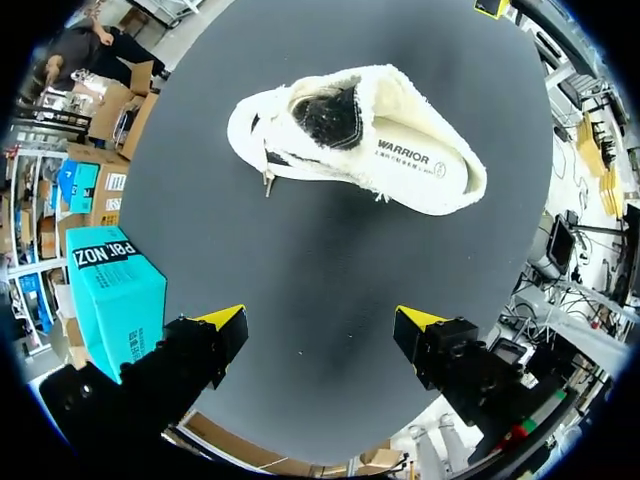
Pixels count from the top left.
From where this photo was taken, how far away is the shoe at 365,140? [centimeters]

10.9 cm

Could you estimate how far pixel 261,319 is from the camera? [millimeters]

248 mm

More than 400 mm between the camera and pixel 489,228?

no

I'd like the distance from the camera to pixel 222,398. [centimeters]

28.7 cm

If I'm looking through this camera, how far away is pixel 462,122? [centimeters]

18.4 cm

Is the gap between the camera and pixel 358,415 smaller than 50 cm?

yes

